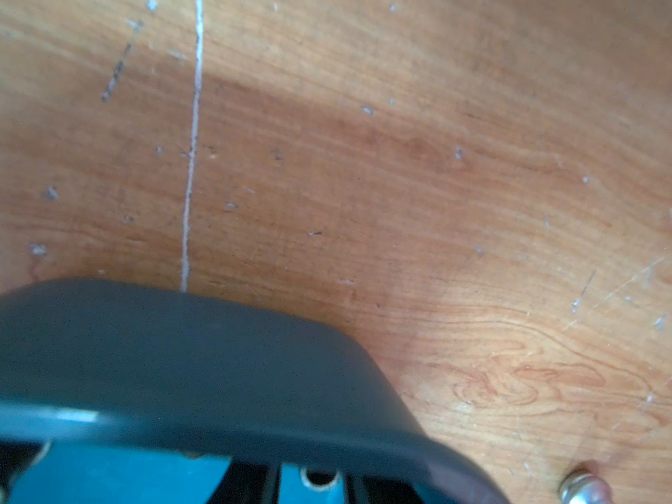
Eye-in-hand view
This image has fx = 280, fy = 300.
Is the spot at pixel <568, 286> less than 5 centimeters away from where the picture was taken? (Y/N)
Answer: N
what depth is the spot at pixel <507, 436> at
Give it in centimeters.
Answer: ~15.0 centimeters
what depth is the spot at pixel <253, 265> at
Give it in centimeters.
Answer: ~10.2 centimeters
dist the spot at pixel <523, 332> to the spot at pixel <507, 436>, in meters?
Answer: ~0.054 meters
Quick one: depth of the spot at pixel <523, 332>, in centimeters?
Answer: ~13.6 centimeters
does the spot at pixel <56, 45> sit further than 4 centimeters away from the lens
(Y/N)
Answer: Y
